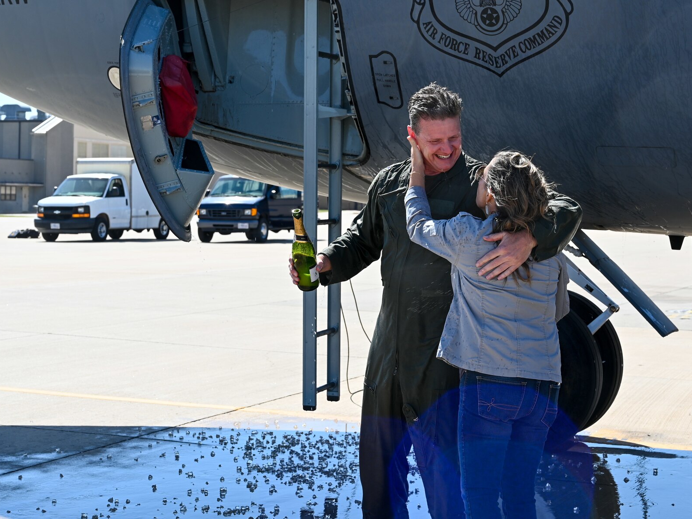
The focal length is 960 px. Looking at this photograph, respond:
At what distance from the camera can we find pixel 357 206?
7347 centimetres

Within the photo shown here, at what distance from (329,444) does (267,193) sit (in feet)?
69.3

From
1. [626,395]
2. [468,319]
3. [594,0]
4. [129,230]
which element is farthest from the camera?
[129,230]

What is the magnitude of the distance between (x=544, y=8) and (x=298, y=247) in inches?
62.6

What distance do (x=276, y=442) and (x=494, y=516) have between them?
108 inches

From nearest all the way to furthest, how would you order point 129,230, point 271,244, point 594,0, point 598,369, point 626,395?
point 594,0 → point 598,369 → point 626,395 → point 271,244 → point 129,230

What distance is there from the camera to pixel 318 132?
15.5 ft

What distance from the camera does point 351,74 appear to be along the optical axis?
4.79m

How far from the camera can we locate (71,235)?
2959 cm

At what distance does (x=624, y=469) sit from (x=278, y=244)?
21312mm

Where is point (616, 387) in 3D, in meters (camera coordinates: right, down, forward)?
(1.55, 0.74, 5.53)

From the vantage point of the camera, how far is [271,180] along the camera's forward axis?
19.6ft

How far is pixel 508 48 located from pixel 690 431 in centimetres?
297

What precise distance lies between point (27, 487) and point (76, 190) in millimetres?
22896

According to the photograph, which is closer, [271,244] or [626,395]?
[626,395]

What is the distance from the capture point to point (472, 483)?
3007 millimetres

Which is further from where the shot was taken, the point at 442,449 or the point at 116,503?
the point at 116,503

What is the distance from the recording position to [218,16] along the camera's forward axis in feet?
17.4

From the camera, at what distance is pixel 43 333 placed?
956 centimetres

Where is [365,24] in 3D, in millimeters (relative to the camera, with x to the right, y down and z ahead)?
(93, -1142, 4659)

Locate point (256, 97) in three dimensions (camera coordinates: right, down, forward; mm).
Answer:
(-502, -906, 5354)

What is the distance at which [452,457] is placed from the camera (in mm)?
3376

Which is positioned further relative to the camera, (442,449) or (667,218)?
(667,218)
